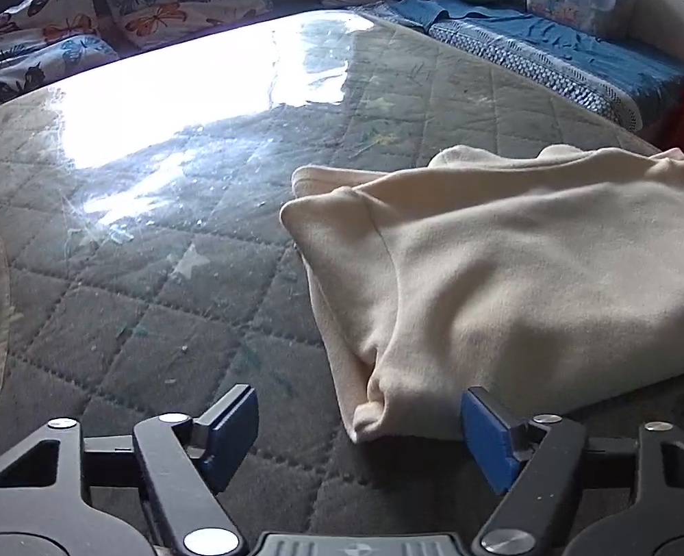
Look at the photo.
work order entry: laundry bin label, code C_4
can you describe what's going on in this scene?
a gripper with two open jaws is reaching over a table with a quilted-looking surface, where a piece of cloth is lying. bright light reflects off the shiny tabletop, and there are patterned fabrics in the background.

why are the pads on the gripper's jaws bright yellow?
the pads on the jaws are actually blue, not yellow.

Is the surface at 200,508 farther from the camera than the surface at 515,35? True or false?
false

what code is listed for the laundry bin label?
the laundry bin label's code is C_4.

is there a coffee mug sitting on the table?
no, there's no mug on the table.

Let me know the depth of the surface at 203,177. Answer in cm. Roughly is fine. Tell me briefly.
About 31 cm.

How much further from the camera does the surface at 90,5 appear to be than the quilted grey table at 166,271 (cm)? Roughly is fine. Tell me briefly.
It's 122 cm deeper.

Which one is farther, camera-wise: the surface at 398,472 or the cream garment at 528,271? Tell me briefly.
It would be the cream garment at 528,271.

